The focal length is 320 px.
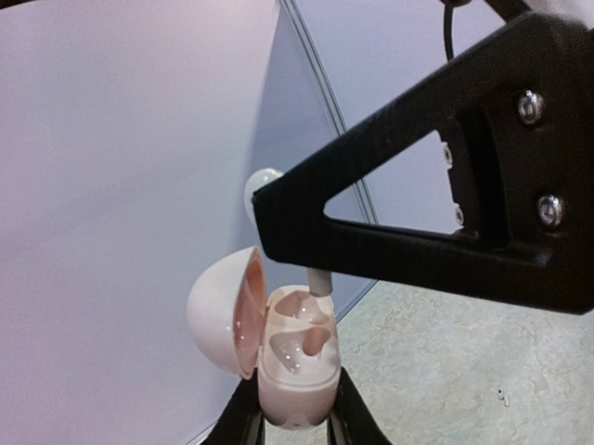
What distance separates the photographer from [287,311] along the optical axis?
0.270ft

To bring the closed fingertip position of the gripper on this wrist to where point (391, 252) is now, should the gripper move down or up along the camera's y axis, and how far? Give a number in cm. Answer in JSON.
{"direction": "up", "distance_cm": 4.6}

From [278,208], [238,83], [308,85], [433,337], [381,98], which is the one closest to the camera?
[278,208]

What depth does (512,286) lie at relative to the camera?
0.052m

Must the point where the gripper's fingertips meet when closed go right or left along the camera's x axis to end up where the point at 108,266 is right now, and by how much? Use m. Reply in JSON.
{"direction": "left", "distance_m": 0.323}

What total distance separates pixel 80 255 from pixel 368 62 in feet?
2.634

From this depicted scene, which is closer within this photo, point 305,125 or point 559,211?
point 559,211

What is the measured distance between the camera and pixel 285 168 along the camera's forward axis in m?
0.770

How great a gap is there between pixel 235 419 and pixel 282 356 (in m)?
0.020

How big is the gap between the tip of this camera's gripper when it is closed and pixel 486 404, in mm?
476

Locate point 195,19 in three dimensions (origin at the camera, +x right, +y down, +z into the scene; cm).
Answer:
(-23.2, -46.6, 61.7)

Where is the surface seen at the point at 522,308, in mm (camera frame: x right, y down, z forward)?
(479, 188, 525)

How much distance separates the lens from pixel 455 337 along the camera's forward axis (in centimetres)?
55.3

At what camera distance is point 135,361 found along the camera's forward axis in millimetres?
489

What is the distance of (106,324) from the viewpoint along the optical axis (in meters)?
0.465

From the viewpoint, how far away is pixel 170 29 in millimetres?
576

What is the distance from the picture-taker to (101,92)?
483 mm

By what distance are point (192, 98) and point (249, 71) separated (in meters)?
0.181

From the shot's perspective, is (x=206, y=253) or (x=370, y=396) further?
(x=206, y=253)

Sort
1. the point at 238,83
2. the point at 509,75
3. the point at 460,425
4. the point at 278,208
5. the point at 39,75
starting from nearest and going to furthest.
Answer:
the point at 509,75, the point at 278,208, the point at 460,425, the point at 39,75, the point at 238,83

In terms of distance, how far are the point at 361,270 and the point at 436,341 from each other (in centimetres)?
62.2

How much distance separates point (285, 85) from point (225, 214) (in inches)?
15.43

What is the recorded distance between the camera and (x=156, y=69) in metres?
0.557

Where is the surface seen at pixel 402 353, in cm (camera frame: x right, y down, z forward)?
(22.1, 27.7, 58.1)

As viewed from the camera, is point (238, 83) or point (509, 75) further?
point (238, 83)

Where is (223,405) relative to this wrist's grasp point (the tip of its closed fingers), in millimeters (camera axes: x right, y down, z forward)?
(-154, 353, 499)

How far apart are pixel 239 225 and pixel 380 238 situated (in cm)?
62.5
